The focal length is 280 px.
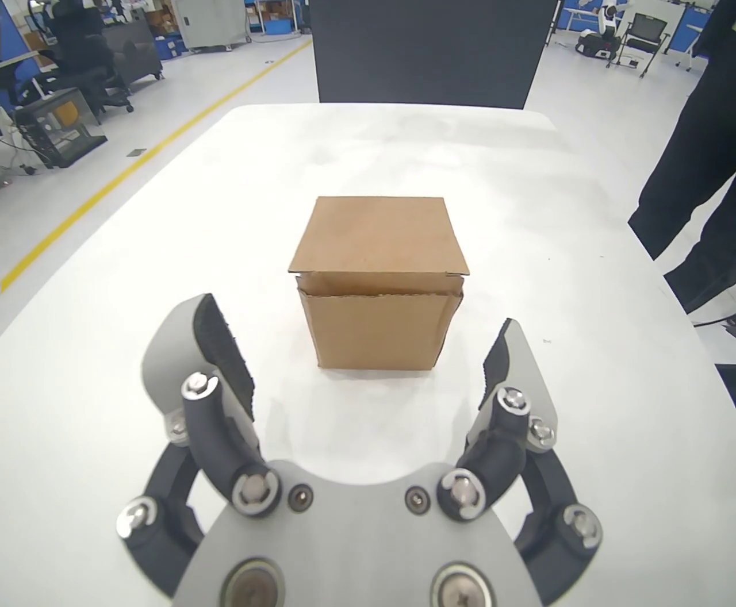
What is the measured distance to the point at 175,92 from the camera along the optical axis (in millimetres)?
2916

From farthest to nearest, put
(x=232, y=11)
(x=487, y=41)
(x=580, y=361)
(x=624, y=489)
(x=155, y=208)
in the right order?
1. (x=232, y=11)
2. (x=487, y=41)
3. (x=155, y=208)
4. (x=580, y=361)
5. (x=624, y=489)

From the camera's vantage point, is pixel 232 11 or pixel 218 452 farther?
pixel 232 11

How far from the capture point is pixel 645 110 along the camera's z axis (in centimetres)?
244.4

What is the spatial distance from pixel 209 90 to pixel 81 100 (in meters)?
1.30

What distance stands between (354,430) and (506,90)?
1.18 metres

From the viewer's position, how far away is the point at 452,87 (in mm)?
894

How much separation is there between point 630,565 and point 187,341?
23.0 centimetres

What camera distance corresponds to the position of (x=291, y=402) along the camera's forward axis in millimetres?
182

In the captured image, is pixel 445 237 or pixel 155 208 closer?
pixel 445 237

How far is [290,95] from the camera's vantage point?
8.659 ft

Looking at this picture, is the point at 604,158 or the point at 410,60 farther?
the point at 604,158

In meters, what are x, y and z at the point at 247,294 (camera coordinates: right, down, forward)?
(-0.098, -0.012, 0.241)

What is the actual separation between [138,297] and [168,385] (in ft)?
0.74

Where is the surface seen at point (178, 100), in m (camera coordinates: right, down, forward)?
(-1.898, -2.176, 2.720)

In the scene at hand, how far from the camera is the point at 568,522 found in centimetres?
6.4

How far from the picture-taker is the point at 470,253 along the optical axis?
10.25 inches

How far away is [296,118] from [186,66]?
17.333 ft

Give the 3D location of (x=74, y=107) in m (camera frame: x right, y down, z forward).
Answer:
(-2.255, -1.581, 1.923)

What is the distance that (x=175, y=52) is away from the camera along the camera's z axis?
4.39 meters

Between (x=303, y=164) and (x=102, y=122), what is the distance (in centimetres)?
361.3

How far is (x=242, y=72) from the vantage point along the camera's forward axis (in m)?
3.30

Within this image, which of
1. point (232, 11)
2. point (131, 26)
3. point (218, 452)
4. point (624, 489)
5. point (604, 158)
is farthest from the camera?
point (232, 11)
